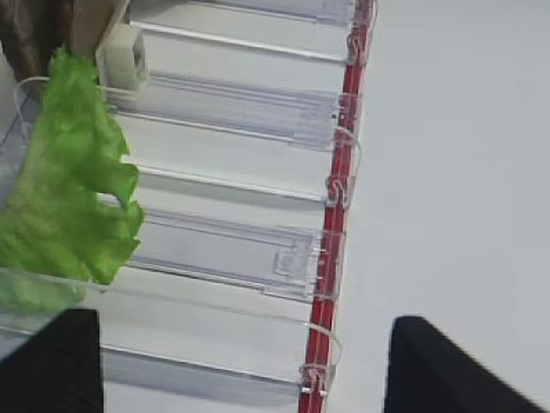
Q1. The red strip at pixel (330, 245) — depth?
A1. 0.345 metres

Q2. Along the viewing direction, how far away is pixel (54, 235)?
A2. 0.285 metres

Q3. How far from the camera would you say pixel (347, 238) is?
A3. 0.349 metres

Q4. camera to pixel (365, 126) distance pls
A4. 0.399 metres

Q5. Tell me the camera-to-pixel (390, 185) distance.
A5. 0.372 metres

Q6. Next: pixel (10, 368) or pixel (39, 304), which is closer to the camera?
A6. pixel (10, 368)

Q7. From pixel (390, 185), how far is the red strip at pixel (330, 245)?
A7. 0.054 metres

